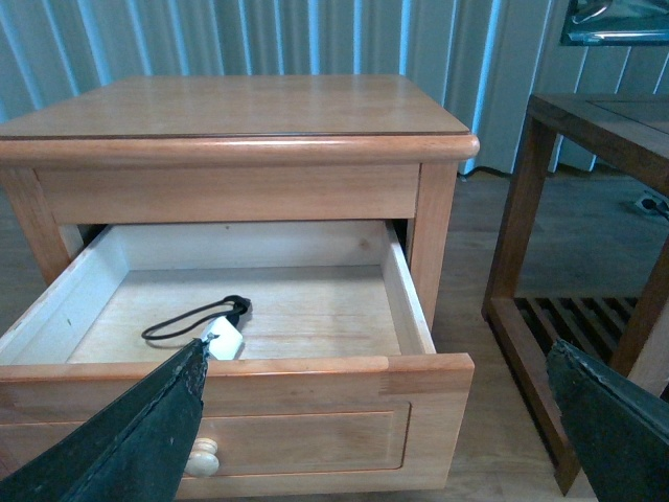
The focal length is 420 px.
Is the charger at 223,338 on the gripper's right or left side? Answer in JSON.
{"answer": "left"}

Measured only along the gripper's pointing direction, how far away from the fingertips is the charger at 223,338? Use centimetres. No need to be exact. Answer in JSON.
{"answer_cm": 24}

